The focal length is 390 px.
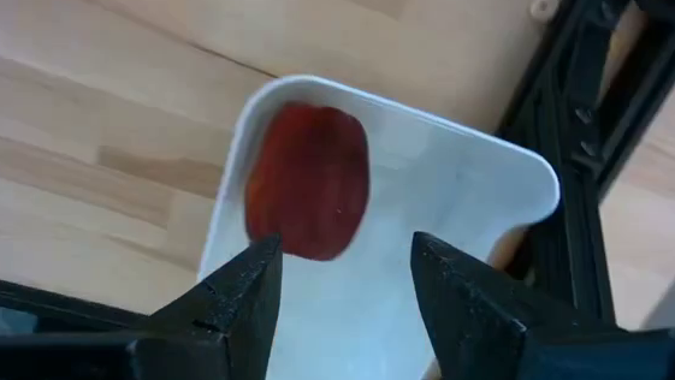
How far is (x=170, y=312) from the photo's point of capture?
63 millimetres

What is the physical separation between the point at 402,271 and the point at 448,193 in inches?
2.43

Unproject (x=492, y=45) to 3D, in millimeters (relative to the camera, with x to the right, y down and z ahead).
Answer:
(87, -82, 224)

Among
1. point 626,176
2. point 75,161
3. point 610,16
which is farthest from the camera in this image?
point 626,176

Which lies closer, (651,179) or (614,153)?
(614,153)

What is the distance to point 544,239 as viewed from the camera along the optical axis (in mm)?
180

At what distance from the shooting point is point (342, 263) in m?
0.264

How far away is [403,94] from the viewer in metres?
0.230

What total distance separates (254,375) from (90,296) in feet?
0.791

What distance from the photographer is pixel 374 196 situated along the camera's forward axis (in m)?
0.248

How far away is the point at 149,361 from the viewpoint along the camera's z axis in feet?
0.113

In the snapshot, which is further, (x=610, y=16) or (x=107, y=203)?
(x=107, y=203)

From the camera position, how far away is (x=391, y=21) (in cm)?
21.5

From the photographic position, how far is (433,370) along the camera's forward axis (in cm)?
24.7

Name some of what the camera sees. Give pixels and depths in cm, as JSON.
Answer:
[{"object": "white tub", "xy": [443, 189], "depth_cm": 24.9}]

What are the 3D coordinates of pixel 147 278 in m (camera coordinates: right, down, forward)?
(-0.127, 0.059, 0.259)

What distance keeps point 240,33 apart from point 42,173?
0.146 m

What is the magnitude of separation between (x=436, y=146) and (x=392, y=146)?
2.5 cm
